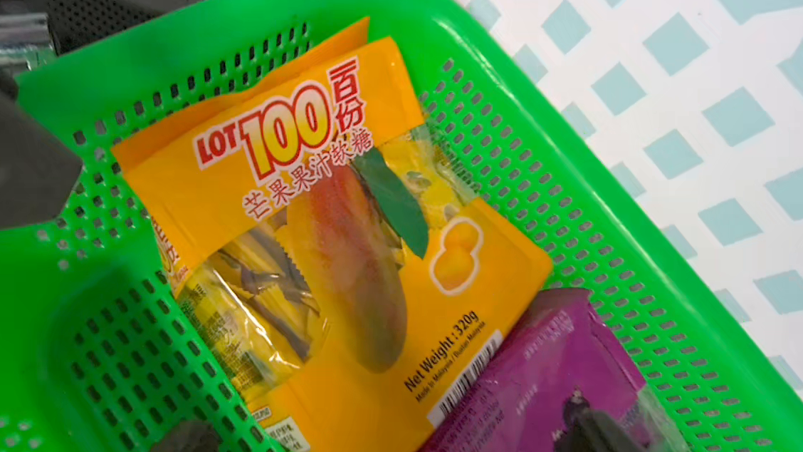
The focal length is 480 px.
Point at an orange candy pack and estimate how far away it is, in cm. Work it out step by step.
Pixel: (356, 284)
Opposite edges: (227, 96), (452, 408)
Size in pixels = √((452 − 227)² + (408 − 96)²) = 385 px
Actual size ≈ 15.2 cm
Depth = focal length × actual size / size in pixels = 480 × 15.2 / 385 = 19.0 cm
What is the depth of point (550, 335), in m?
0.220
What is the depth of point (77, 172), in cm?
11.2
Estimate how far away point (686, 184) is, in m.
0.365
